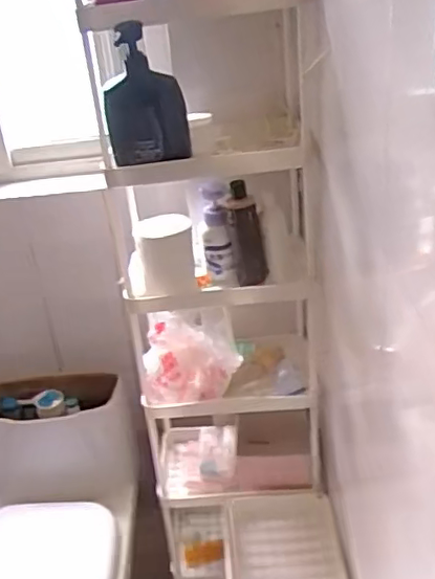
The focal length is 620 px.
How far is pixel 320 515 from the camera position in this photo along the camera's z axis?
1221mm

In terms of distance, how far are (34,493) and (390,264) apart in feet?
3.333

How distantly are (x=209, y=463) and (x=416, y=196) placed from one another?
673 millimetres

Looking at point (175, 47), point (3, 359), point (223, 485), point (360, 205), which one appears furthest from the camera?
point (3, 359)

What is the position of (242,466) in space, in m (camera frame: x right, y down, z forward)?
(0.049, 0.353, 1.264)

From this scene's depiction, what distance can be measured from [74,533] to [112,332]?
50.0cm

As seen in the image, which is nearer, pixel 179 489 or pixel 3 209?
pixel 179 489

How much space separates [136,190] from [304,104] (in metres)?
0.355

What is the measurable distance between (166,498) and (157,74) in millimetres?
829

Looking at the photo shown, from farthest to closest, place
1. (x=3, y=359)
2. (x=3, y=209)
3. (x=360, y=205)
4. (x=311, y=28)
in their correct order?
(x=3, y=359), (x=3, y=209), (x=360, y=205), (x=311, y=28)

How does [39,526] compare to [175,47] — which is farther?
[39,526]

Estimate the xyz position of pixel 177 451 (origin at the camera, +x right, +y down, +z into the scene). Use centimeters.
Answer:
(-8.9, 35.8, 138.7)

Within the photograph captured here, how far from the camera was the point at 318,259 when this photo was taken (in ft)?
3.572

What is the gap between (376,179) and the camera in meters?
1.045

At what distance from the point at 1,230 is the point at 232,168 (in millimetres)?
796

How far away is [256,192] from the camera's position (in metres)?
1.040

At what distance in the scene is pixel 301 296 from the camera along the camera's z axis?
3.391ft

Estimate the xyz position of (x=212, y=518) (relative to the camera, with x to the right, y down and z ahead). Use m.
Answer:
(-0.014, 0.540, 1.495)

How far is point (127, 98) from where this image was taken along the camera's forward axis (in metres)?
0.907

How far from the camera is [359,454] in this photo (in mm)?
1304

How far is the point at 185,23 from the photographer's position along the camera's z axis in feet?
2.821

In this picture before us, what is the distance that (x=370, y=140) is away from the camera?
1.006 meters
